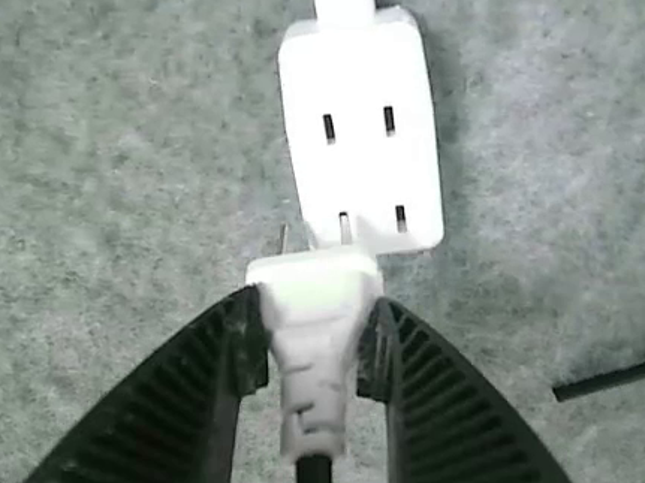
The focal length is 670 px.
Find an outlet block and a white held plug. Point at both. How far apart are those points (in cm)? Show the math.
Outlet block: at (361, 135), depth ≈ 13.3 cm
White held plug: at (309, 286), depth ≈ 11.7 cm
Difference in the image plane ≈ 3.0 cm
Depth difference = 13.3 - 11.7 = 1.6 cm
Total distance = √(difference in the image plane² + depth difference²) = √(3.0² + 1.6²) = 3.4 cm
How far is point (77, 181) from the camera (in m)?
0.16
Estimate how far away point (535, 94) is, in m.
0.15
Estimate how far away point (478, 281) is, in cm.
17.0
